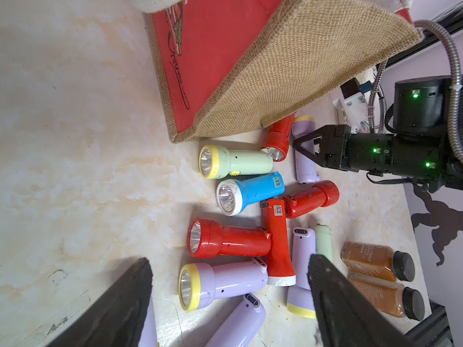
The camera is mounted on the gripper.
With respect to the gripper's fingertips, which is farther: the lilac flashlight at <237, 332> or the red flashlight at <322, 194>? Answer in JSON. -> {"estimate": "red flashlight"}
With the bag at <262, 40> held fixed, is a leftward move what the gripper needs to line up with it? Answer in JSON. -> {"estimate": false}
In the displayed image, does the lilac flashlight at <237, 332> lie down or up relative to the bag at <262, 40>? Answer in JSON. -> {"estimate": "down"}
would the bag at <262, 40> travel farther from the camera or closer to it on its way to the lilac flashlight at <237, 332>? Answer in JSON. -> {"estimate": "farther"}
